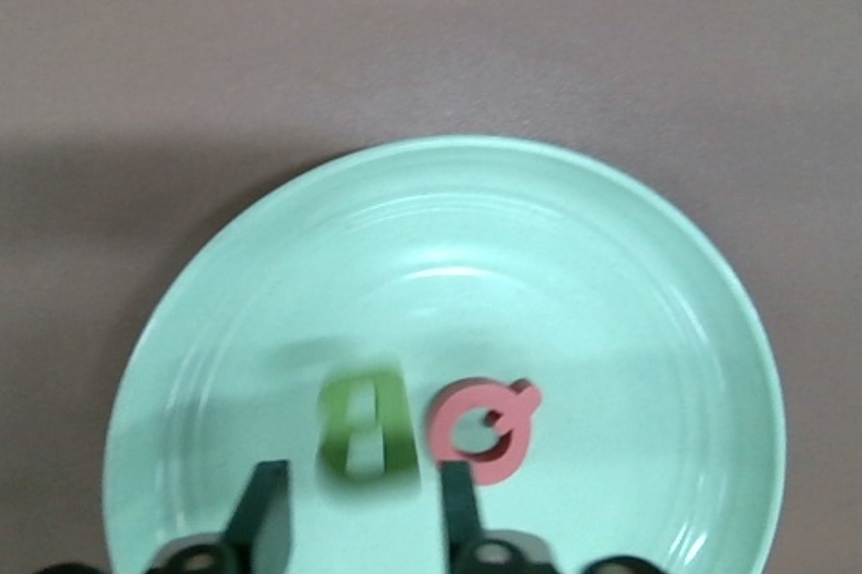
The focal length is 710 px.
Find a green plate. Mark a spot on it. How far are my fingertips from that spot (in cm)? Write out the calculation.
Where the fingertips would meet: at (362, 498), depth ~ 16.4 cm
Green plate: at (438, 261), depth ~ 21.1 cm
Ahead = object depth - fingertip depth = 21.1 - 16.4 = 4.7 cm
Right of the fingertips ~ 2.0 cm
Down from the fingertips ~ -5.4 cm
Total distance = sqrt(ahead**2 + right**2 + down**2) = sqrt(4.7**2 + 2.0**2 + (-5.4)**2) = 7.4 cm
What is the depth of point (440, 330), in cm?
21.5
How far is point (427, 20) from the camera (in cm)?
21.2
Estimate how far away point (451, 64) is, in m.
0.21
